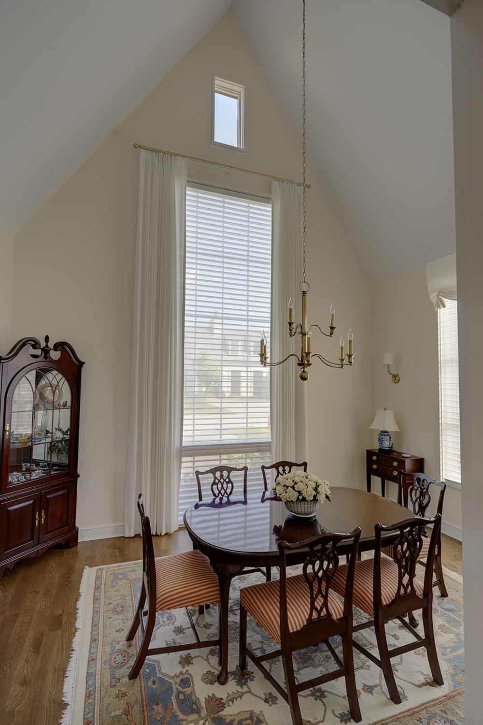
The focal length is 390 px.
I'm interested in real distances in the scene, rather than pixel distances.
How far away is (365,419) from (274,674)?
367cm

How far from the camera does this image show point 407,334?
482 cm

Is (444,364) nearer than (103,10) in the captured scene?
No

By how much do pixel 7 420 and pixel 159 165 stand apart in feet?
9.85

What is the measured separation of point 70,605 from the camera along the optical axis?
275cm

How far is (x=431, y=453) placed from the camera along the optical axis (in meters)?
4.41

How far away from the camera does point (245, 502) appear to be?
2.93 m

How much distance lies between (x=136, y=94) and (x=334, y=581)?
470cm

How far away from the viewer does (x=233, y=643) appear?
2.37 meters

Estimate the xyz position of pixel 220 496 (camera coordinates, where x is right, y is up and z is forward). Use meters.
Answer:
(-0.18, -1.09, 3.17)

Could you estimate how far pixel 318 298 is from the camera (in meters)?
5.09

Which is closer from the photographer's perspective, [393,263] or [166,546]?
[166,546]

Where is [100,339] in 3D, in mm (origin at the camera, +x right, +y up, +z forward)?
(-1470, 245, 4039)

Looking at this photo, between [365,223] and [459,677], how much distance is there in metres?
4.53

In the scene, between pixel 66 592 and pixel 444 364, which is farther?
pixel 444 364

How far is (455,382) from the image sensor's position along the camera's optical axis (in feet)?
13.6

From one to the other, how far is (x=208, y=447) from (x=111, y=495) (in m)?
1.12

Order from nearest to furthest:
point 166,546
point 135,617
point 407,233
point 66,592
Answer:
1. point 135,617
2. point 66,592
3. point 166,546
4. point 407,233

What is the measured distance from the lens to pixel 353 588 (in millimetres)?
2090

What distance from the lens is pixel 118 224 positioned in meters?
4.14

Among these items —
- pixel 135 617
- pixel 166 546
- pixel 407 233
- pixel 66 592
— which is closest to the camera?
pixel 135 617

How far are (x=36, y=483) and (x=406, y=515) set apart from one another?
9.74ft

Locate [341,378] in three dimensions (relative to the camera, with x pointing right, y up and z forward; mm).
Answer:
(1332, -216, 5168)
